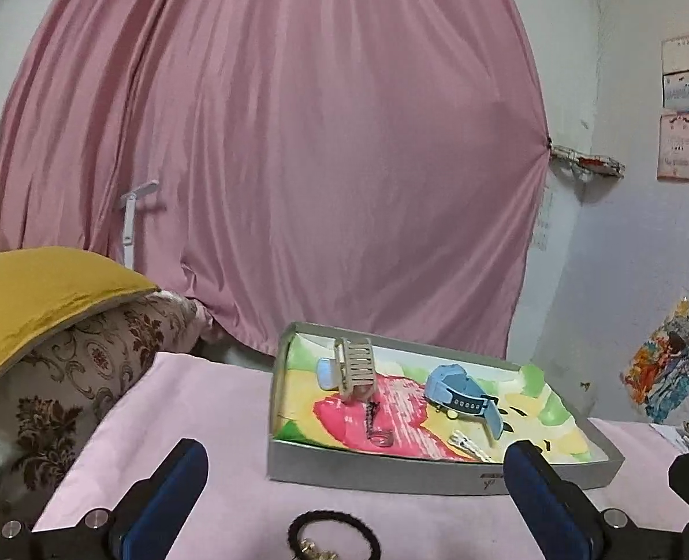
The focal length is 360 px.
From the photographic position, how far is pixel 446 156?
1.180m

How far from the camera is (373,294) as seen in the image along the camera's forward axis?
1.288 meters

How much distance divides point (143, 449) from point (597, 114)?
1820 mm

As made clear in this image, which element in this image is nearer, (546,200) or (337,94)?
(337,94)

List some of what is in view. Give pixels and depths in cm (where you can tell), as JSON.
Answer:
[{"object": "chain", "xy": [379, 431]}, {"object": "pale hair clip", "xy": [353, 370], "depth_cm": 31.2}, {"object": "grey tray", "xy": [420, 474], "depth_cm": 20.8}, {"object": "blue watch", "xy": [463, 396], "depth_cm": 32.1}, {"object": "pink cloth", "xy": [223, 402], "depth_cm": 28.5}, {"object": "white beaded strip", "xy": [472, 445], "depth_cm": 28.6}]

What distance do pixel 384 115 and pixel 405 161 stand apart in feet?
0.594

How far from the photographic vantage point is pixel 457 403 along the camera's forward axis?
324mm

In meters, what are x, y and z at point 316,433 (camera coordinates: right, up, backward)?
(-0.023, -0.120, -0.260)

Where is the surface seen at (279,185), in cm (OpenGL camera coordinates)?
(-22.3, 33.5, -119.9)

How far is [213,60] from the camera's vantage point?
42.08 inches

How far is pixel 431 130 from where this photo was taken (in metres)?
1.155

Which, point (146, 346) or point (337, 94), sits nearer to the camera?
point (146, 346)

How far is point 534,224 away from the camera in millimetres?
1265

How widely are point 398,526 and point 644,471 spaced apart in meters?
0.352

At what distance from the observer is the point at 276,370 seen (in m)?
0.300

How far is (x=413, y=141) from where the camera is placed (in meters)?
1.166

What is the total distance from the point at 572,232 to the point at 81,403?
1.679m

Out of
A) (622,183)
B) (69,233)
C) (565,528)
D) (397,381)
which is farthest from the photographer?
(69,233)
